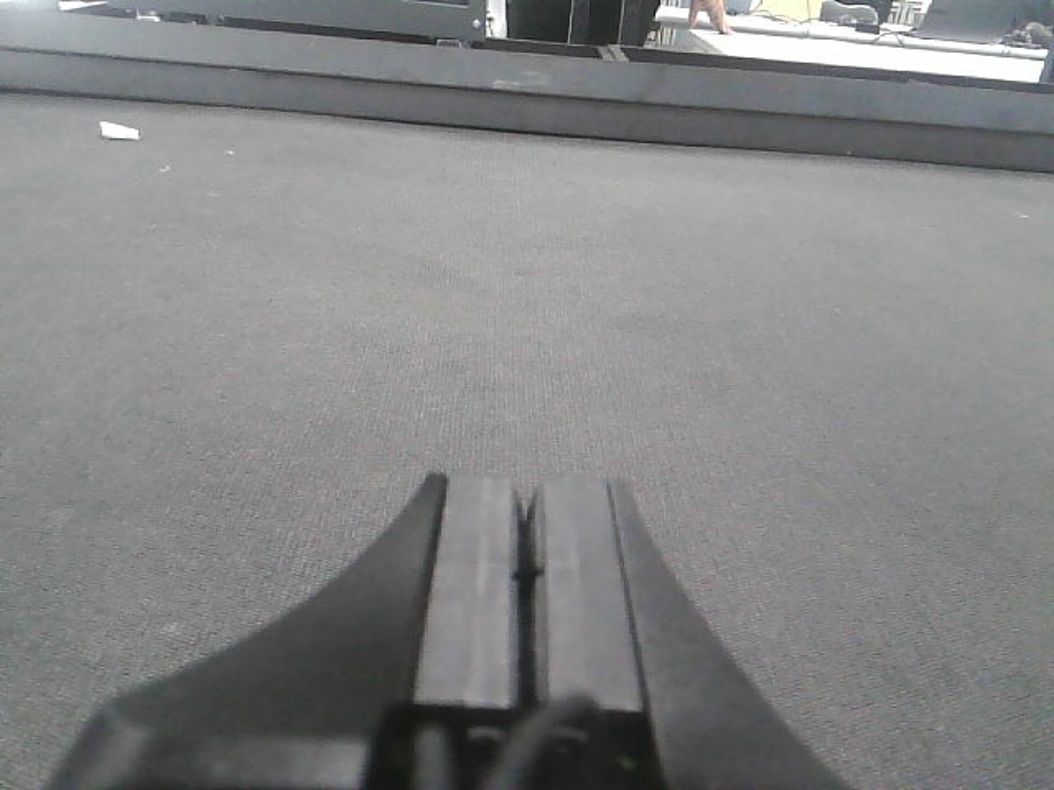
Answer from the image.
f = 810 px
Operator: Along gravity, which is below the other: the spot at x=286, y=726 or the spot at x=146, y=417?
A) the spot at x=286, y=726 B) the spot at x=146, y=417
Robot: B) the spot at x=146, y=417
